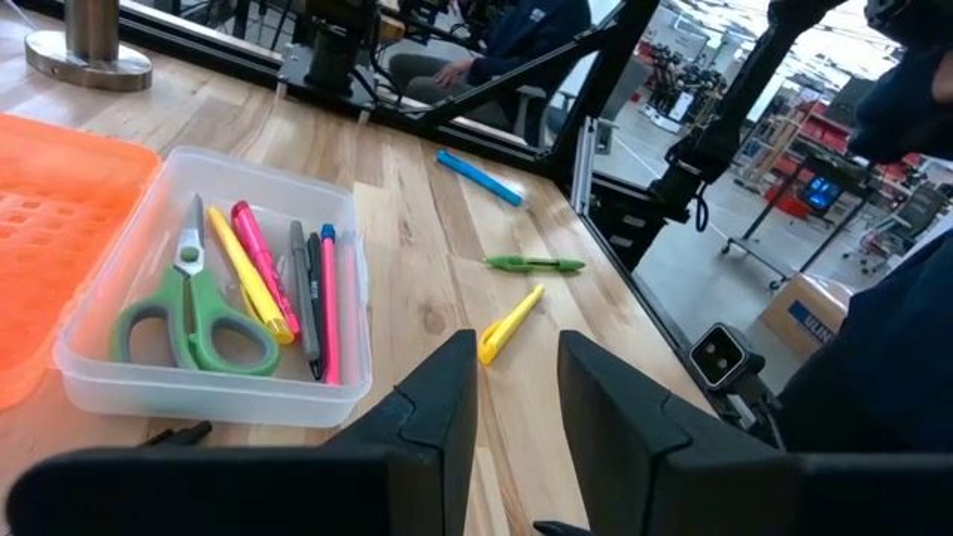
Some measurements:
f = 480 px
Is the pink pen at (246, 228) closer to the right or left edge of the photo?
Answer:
left
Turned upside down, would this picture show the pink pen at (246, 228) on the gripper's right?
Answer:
yes
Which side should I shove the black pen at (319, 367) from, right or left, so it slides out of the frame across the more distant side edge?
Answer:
left
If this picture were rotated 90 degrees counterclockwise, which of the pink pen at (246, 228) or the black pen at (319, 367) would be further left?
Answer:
the pink pen
